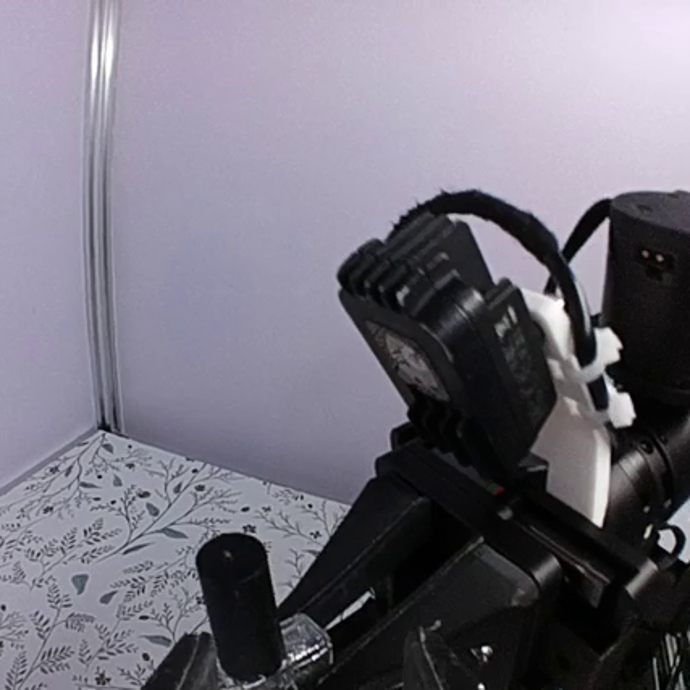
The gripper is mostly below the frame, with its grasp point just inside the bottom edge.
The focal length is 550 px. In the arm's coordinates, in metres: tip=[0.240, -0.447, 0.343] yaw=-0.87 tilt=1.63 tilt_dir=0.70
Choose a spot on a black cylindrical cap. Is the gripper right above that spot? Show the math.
Black cylindrical cap: at (233, 564)
Spot straight below the gripper: below the picture
Offset right in the picture ≈ -0.016 m
Offset up in the picture ≈ 0.015 m
Picture right, in the arm's axes = (cos(yaw), sin(yaw)) = (cos(-0.87), sin(-0.87)) = (0.645, -0.764)
Picture up, in the arm's axes = (-sin(yaw), cos(yaw)) = (0.764, 0.645)
Move = offset right * picture right + offset up * picture up = -0.016 * (0.645, -0.764) + 0.015 * (0.764, 0.645) = (0.001, 0.022) m
New position = tip + move = (0.240, -0.447) + (0.001, 0.022) = (0.241, -0.425) m
Length of the move = sqrt(0.001^2 + 0.022^2) = 0.022 m
Lined up (within 0.02 m)? 0.022 >= 0.02, so no
